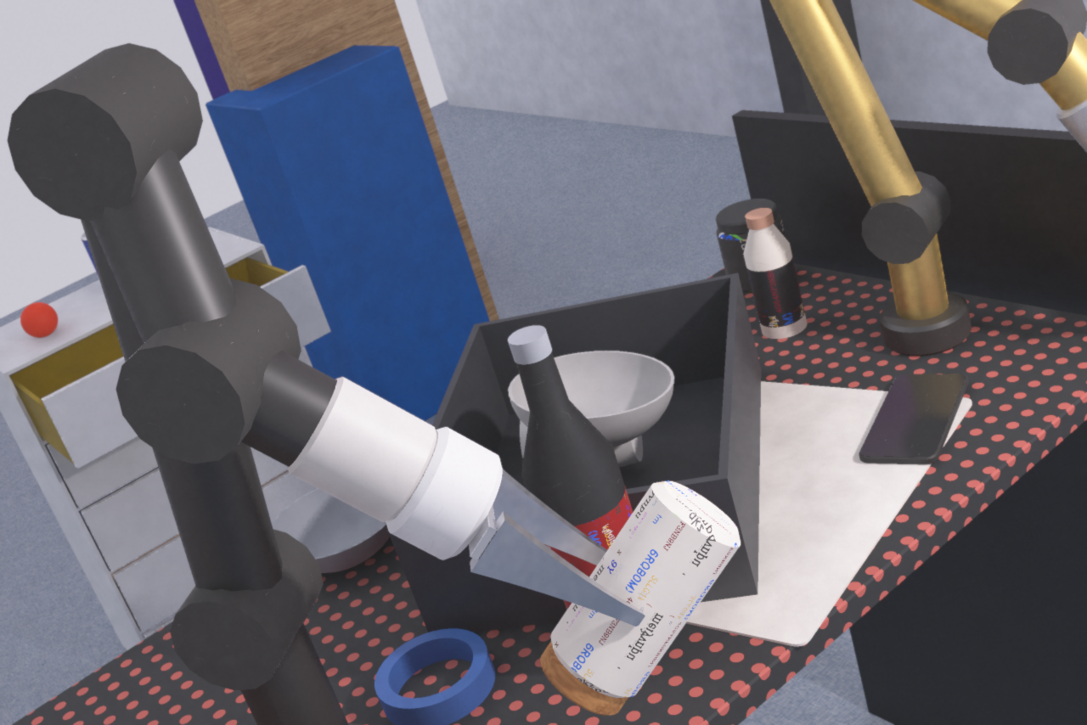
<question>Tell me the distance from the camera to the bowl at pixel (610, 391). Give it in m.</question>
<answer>1.38 m</answer>
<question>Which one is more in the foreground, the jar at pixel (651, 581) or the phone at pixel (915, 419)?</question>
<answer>The jar</answer>
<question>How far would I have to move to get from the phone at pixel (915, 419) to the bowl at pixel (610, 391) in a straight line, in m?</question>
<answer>0.30 m</answer>
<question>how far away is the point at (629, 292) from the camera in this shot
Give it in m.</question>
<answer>3.91 m</answer>
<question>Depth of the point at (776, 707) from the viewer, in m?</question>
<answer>2.27 m</answer>
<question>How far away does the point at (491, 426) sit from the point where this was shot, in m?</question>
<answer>1.52 m</answer>
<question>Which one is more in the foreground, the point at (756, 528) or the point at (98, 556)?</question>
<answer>The point at (756, 528)</answer>
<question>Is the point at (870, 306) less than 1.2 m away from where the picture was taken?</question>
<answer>No</answer>
